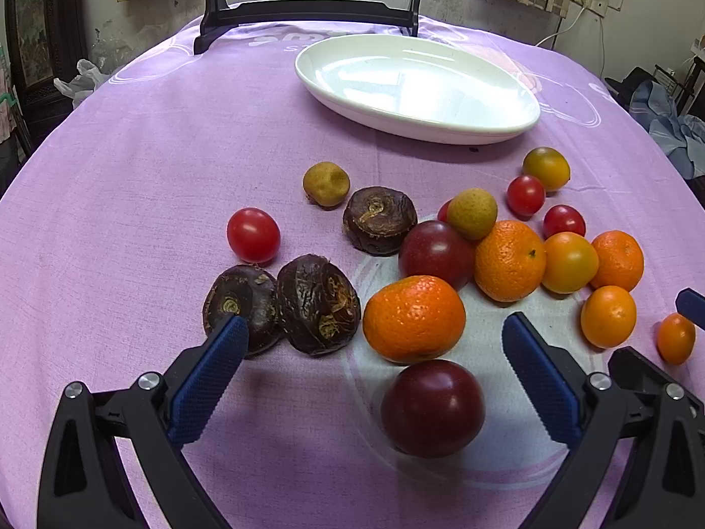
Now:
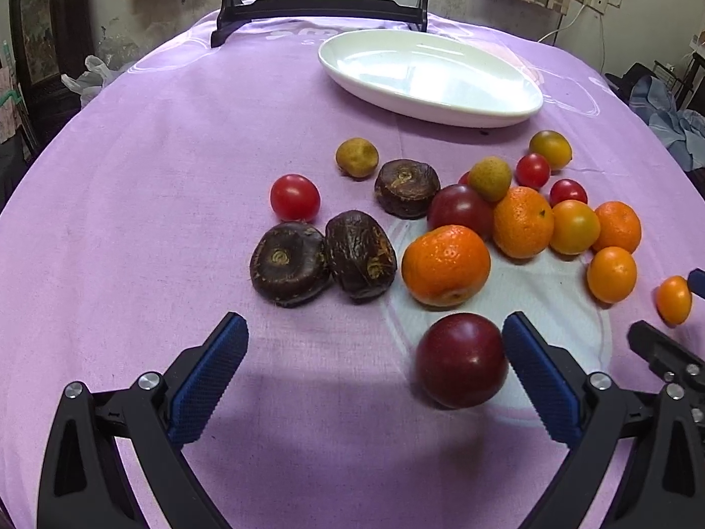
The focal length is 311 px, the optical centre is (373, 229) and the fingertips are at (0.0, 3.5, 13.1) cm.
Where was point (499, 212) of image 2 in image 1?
[481, 252]
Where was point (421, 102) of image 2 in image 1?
[402, 119]
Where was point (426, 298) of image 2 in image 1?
[390, 358]
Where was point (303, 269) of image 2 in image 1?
[253, 323]
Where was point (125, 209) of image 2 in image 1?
[91, 236]
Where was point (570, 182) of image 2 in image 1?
[567, 208]
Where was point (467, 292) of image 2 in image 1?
[437, 352]
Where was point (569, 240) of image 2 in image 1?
[562, 279]
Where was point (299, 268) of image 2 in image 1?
[249, 321]
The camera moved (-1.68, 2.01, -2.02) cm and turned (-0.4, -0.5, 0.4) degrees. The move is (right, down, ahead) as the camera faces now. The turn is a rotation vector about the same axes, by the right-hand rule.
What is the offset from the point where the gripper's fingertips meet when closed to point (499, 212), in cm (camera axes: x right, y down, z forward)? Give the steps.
Match in image 1: (481, 252)
Lens distortion: small
Corrected for the turn = (481, 252) rotated by (0.4, 0.5, -0.4) degrees = (484, 249)
Shift in y = 249 − 212 = 37 px
Pixels from centre = 249 − 229 = 20 px
Depth = (focal length × move down − pixels from centre × move ahead) ÷ shift = (311 × 2.01 − 20 × (-2.02)) ÷ 37 = (625.11 − (-40.4)) ÷ 37 = 665.51 ÷ 37 = 18.0 cm
Right of the camera ≈ 7.7 cm
Down from the camera ≈ -1.0 cm
From the fingertips = (right, down, depth) − fingertips = (7.7, -1.0, 18.0) − (0.0, 3.5, 13.1) = (7.7, -4.5, 4.9) cm
If I closed now, would that point be between the fingertips? no
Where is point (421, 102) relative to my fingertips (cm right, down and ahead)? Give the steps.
Match in image 1: (402, 119)
Lens distortion: too large to triangulate
Depth by eye ≈ 22.3 cm
Right of the camera ≈ 3.7 cm
Down from the camera ≈ -9.8 cm
From the fingertips = (right, down, depth) − fingertips = (3.7, -9.8, 22.3) − (0.0, 3.5, 13.1) = (3.7, -13.3, 9.2) cm
If I closed now, would that point be between the fingertips? no
